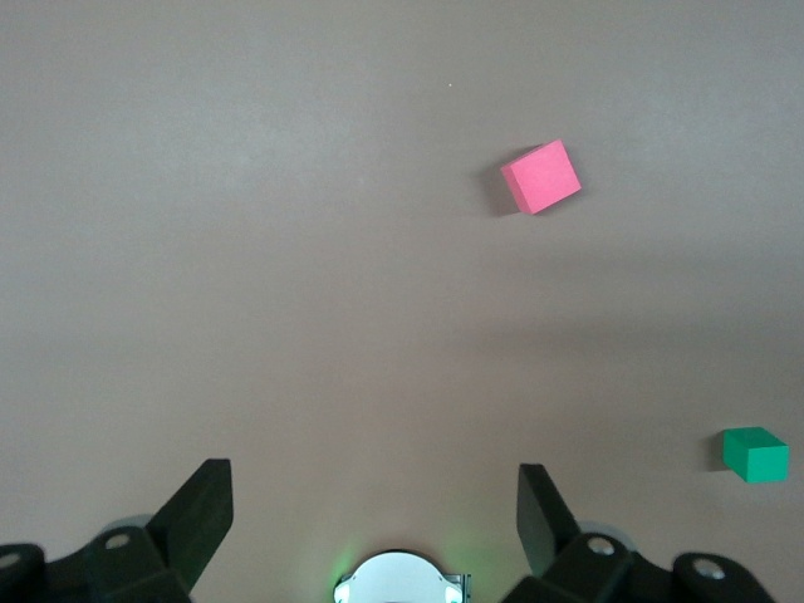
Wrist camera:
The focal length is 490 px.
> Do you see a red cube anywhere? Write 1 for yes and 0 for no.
1
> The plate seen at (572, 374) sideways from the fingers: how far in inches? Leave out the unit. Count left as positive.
Not in the image
